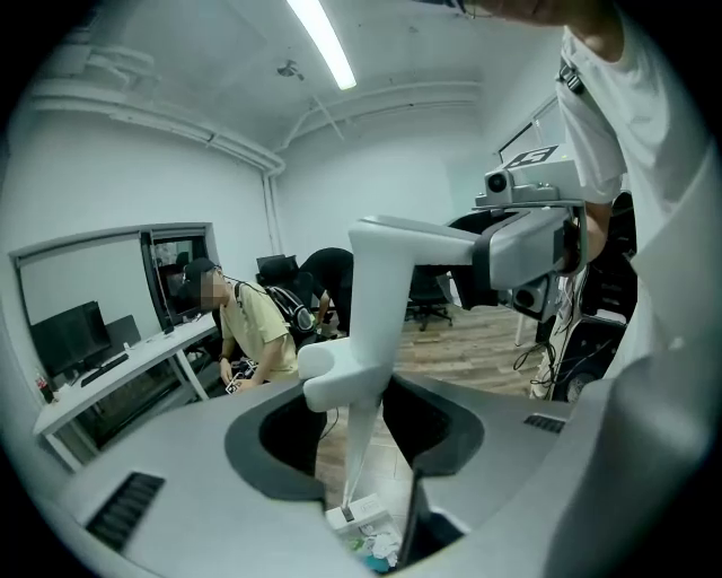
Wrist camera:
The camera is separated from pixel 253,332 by 0.75 metres.
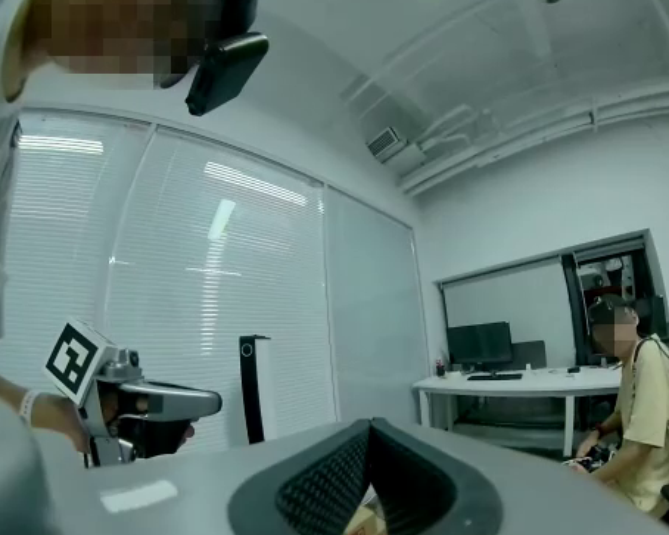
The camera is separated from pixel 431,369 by 1.91 metres.
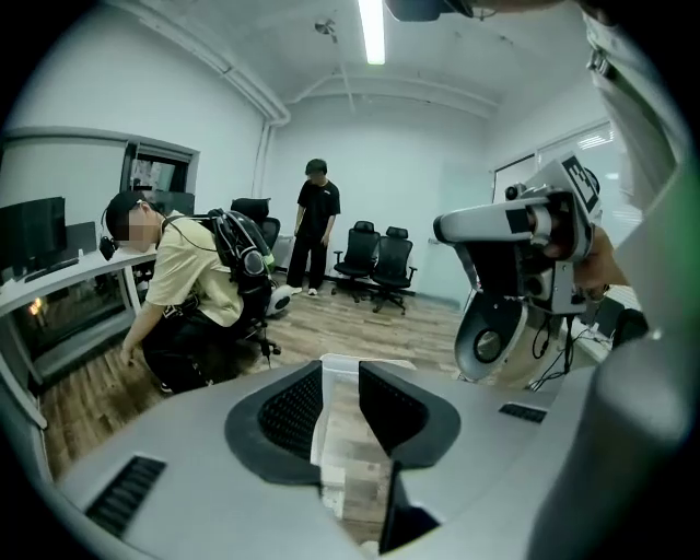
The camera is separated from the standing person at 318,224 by 1.97 metres.
